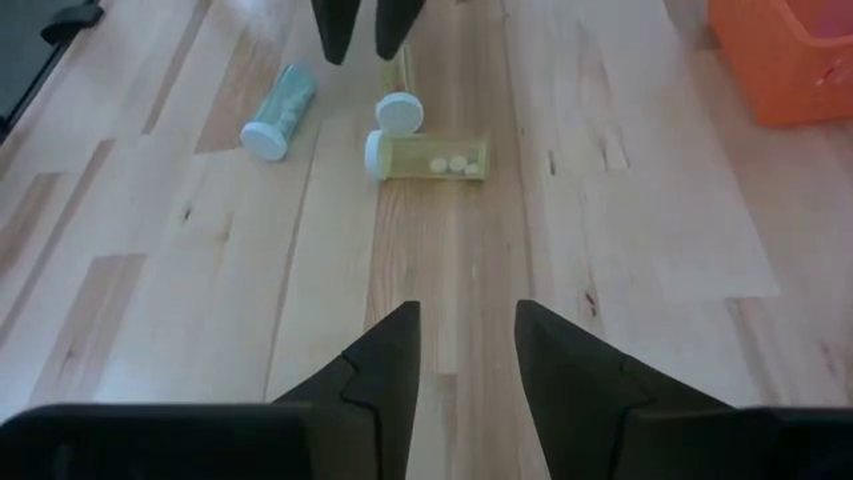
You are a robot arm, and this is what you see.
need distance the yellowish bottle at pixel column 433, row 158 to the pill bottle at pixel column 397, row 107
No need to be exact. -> approx. 3 cm
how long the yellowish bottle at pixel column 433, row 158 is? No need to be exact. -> approx. 6 cm
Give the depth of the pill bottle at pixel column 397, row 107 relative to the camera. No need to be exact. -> approx. 24 cm
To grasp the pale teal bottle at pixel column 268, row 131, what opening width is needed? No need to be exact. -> approx. 2 cm
